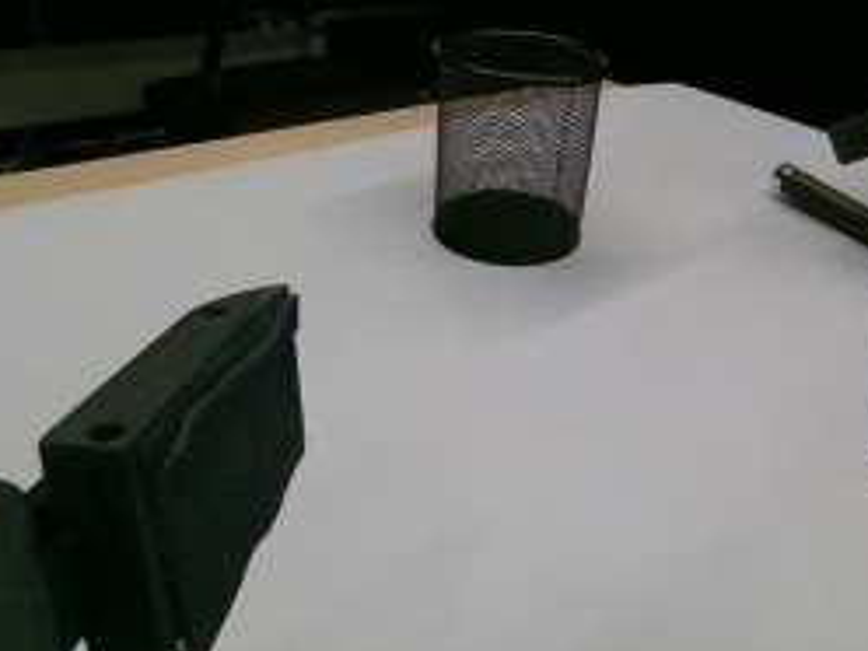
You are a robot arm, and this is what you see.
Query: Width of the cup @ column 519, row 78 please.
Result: 7.5 cm
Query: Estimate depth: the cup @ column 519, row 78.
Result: 34.1 cm
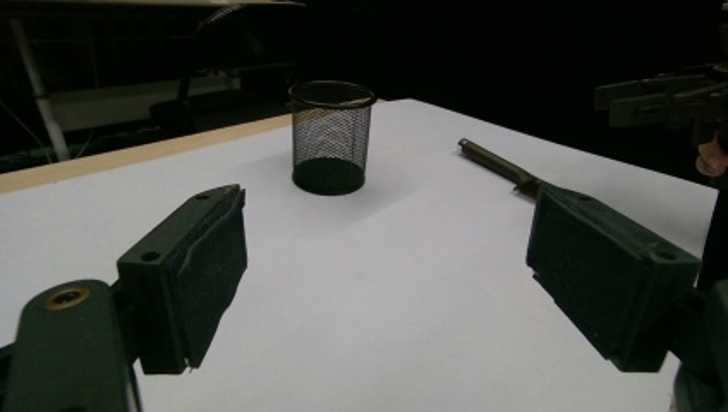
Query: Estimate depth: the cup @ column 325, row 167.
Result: 38.1 cm
